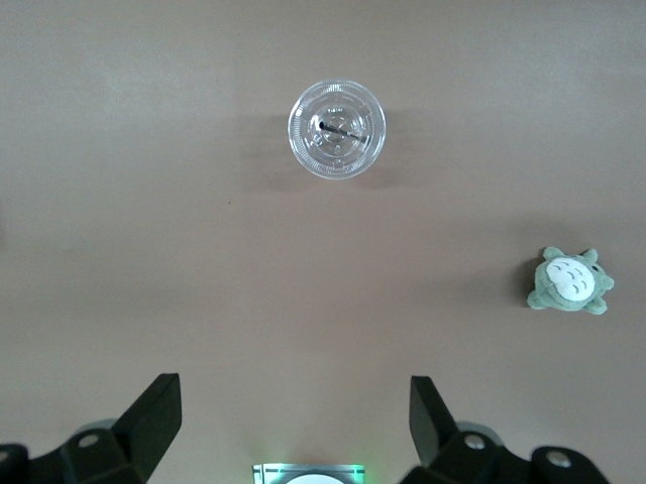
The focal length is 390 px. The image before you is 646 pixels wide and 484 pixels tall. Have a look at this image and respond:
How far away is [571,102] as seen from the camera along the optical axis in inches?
20.22

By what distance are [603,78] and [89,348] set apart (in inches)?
33.56

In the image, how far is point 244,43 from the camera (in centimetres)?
50.6

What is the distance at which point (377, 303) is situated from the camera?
597mm

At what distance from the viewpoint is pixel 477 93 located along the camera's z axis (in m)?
0.514

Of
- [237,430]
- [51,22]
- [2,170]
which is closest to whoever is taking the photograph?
[51,22]

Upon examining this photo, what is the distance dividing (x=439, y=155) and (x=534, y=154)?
0.426 ft

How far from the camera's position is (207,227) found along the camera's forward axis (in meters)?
0.573

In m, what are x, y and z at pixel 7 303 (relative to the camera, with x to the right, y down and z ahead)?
(-0.506, 0.095, 0.615)

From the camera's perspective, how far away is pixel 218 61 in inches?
20.18

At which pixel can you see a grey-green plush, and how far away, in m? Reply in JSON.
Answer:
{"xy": [569, 282], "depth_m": 0.508}

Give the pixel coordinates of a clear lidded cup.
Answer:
(336,129)

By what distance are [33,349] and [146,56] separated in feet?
1.648

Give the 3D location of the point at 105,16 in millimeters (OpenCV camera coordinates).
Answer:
(-286, -295, 503)

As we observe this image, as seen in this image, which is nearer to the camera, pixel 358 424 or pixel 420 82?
pixel 420 82

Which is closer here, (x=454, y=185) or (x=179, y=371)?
(x=454, y=185)

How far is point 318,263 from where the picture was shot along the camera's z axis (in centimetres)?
58.3

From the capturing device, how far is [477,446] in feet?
0.333

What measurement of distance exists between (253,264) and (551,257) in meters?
0.430
